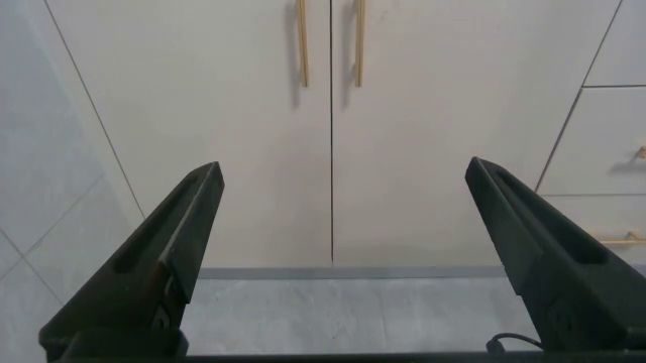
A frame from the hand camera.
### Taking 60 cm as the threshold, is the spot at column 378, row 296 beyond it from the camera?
Yes

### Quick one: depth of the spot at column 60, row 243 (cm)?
52.7

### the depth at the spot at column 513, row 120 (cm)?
56.0

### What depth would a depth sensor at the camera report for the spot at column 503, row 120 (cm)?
56.0

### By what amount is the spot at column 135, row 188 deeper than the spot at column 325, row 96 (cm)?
11.0

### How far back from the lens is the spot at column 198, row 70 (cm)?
50.9

